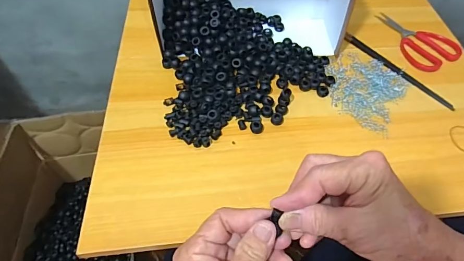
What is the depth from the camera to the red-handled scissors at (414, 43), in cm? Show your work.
Opposite edges: (376, 17), (462, 49)
Actual span across the view ≈ 16.6 cm
Span in the image = √((462 - 376)² + (49 - 17)²) = 92 px
Focal length ≈ 340 px
Depth = focal length · actual span / span in the image = 340 · 16.6 / 92 = 61.3 cm
